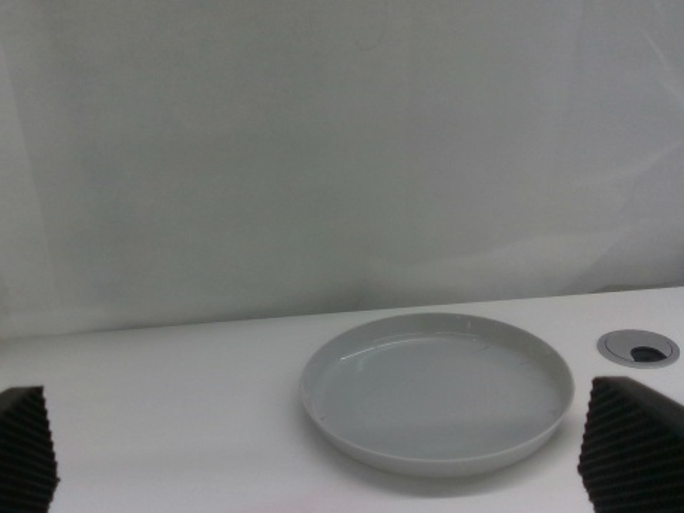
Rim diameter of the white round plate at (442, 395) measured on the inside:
18.3 centimeters
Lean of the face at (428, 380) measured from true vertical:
89°
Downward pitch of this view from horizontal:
21°
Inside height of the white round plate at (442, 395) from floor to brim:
1.6 centimeters
